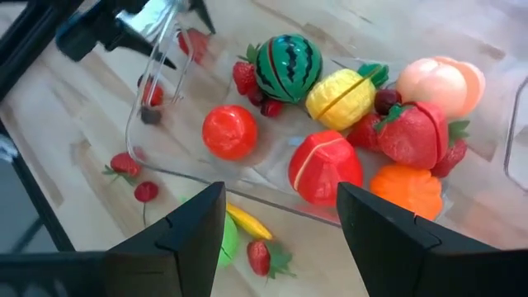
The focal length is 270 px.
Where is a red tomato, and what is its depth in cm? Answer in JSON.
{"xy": [229, 131], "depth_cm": 24.9}
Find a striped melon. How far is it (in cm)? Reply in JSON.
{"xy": [287, 68], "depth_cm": 23.7}
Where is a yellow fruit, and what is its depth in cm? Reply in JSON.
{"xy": [340, 94], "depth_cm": 22.3}
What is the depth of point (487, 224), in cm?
21.0
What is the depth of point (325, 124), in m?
0.24
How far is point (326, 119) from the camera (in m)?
0.23
